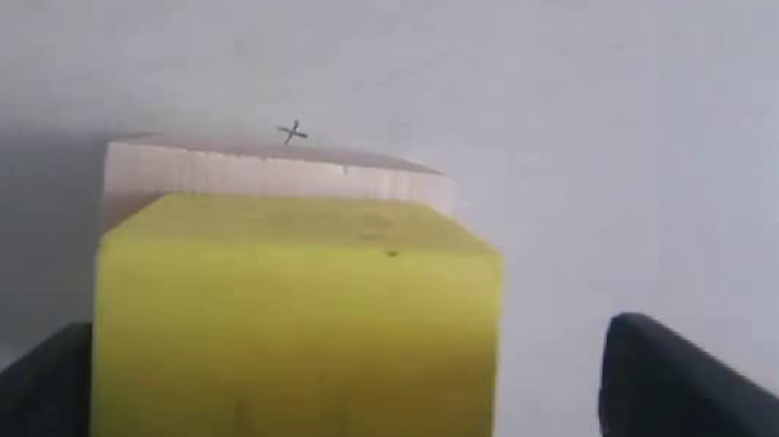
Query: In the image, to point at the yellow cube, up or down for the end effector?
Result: up
